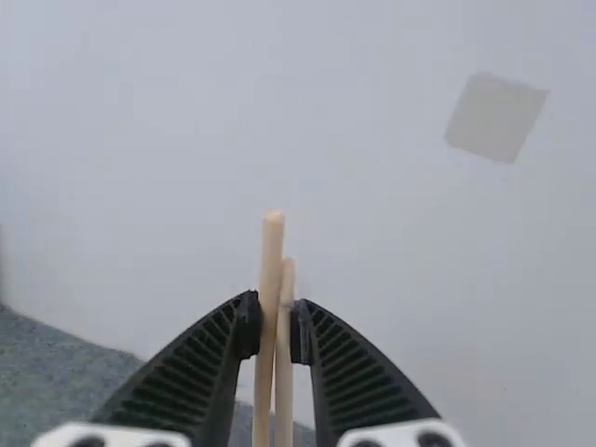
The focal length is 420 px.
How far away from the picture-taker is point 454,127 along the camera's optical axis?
1.097 ft

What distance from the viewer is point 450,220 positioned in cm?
35.7

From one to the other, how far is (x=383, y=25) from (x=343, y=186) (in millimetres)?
131

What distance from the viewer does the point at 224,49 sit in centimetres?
36.2

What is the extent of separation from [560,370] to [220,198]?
1.146 ft

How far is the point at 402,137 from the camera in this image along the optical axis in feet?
1.136

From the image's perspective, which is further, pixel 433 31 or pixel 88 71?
pixel 88 71

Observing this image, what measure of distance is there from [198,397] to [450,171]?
305 mm

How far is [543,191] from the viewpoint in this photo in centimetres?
33.3

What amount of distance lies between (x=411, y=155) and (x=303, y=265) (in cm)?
14.6

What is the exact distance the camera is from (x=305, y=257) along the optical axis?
0.405 m

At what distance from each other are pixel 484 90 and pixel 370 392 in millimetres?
297

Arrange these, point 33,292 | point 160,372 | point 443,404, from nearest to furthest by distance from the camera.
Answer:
point 160,372 → point 443,404 → point 33,292

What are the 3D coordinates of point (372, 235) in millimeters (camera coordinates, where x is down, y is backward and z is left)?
(10, -379, -59)

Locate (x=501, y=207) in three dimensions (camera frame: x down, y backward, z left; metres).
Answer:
(-0.014, -0.344, -0.158)

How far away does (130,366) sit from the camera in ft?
1.567

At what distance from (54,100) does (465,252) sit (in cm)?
42.0

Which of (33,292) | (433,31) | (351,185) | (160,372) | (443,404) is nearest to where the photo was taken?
(160,372)

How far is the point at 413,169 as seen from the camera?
0.351 meters

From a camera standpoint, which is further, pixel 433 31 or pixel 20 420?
pixel 20 420

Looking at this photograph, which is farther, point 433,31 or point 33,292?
point 33,292

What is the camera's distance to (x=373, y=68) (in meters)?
0.336

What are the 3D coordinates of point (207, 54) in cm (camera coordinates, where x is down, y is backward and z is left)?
(-14.8, -36.7, 8.7)
